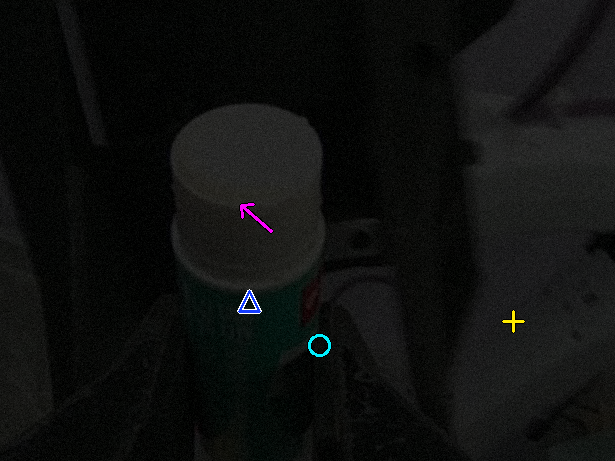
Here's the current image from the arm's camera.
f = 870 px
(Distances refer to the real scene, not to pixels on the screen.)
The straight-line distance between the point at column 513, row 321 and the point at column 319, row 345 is 43.3 centimeters.
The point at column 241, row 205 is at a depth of 9.4 centimeters.
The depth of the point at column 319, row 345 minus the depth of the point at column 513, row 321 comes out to -41.3 centimeters.
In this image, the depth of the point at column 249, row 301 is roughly 10.4 centimeters.
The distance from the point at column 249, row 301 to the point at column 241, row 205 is 1.6 centimeters.
